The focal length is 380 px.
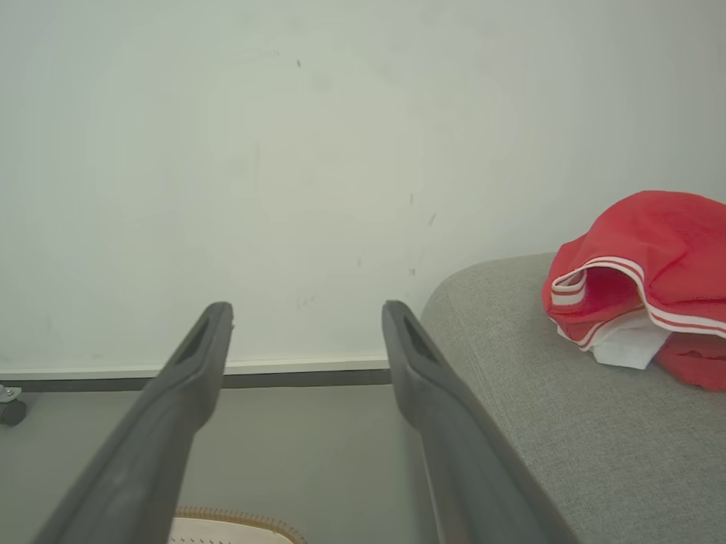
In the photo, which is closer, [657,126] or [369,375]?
[657,126]

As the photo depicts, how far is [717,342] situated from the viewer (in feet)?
0.864

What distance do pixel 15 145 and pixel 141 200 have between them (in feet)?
0.752

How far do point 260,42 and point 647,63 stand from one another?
0.513m

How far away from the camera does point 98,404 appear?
0.759 metres

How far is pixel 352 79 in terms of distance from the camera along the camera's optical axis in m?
0.549

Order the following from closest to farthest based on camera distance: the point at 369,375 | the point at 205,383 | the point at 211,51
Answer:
the point at 205,383 < the point at 211,51 < the point at 369,375

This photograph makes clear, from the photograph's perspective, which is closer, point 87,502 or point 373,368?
point 87,502

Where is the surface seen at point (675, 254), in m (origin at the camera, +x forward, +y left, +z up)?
(0.274, -0.212, 0.011)

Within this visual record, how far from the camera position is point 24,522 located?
524 millimetres

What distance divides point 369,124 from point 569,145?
0.288 meters

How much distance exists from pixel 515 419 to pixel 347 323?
442 millimetres

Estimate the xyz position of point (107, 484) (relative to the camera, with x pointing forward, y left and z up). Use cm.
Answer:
(5.3, 4.1, -3.4)

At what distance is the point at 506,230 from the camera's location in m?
0.639

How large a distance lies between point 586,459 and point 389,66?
51.1cm

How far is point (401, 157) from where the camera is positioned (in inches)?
23.32

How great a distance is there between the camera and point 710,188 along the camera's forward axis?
604 mm

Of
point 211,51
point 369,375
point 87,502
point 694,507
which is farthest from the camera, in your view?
point 369,375

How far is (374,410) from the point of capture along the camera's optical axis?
719 mm

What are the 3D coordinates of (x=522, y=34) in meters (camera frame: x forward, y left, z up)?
(0.527, -0.205, 0.306)

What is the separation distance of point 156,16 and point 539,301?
2.003ft

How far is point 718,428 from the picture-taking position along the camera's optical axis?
0.241 metres

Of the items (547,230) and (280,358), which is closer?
(547,230)
